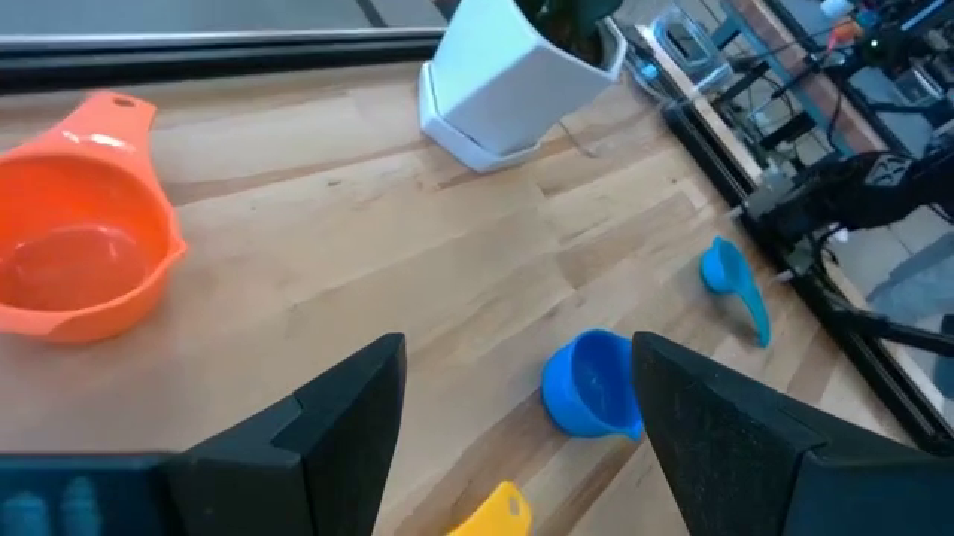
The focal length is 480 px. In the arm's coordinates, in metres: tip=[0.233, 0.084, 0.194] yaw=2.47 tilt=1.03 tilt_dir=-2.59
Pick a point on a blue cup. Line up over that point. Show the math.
Blue cup: at (588, 371)
Spot straight below the gripper: (309, 492)
Gap right in the picture ≈ 0.200 m
Gap up in the picture ≈ 0.105 m
Picture right, in the arm's axes = (cos(yaw), sin(yaw)) = (cos(2.47), sin(2.47)) = (-0.783, 0.622)
Picture up, in the arm's axes = (-sin(yaw), cos(yaw)) = (-0.622, -0.783)
Move = gap right × picture right + gap up × picture up = 0.200 × (-0.783, 0.622) + 0.105 × (-0.622, -0.783) = (-0.222, 0.042) m
New position = tip + move = (0.233, 0.084) + (-0.222, 0.042) = (0.011, 0.126) m
Length of the move = √((-0.222)² + 0.042²) = 0.226 m
Lined up to begin with (within 0.02 m)? 0.226 ≥ 0.02, so no
